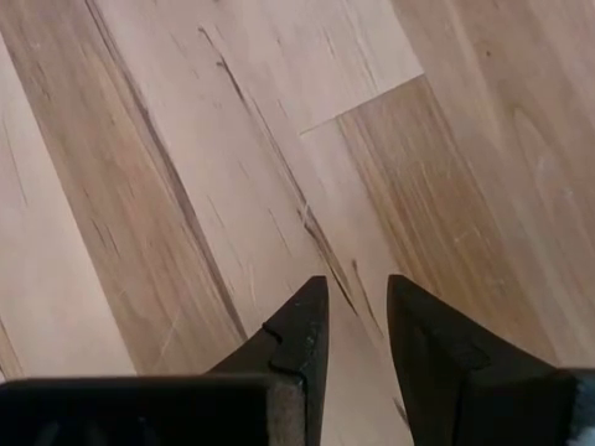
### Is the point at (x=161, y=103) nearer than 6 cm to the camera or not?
no

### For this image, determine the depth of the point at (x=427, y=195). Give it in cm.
12.2 cm

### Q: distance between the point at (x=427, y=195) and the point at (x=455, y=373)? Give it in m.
0.071 m

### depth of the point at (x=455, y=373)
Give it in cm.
6.2 cm

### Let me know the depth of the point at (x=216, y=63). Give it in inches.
5.5 in

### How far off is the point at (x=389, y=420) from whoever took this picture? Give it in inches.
4.9 in

